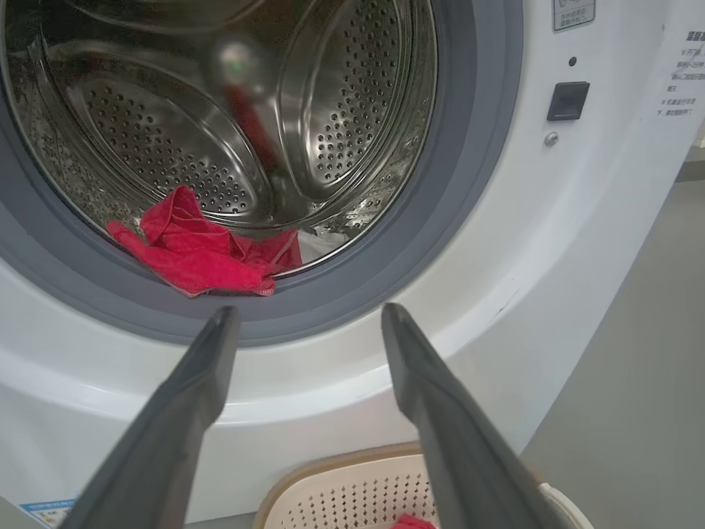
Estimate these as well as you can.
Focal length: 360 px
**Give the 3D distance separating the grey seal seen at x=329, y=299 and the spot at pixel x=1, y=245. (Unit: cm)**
~21.1cm

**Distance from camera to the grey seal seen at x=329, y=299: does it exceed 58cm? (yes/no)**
no

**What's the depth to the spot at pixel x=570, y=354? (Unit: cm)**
~29.9cm

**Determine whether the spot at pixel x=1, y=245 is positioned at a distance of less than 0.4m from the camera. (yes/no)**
yes

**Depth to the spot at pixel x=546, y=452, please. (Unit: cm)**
~43.9cm

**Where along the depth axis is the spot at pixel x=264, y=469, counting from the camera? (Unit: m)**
~0.357m

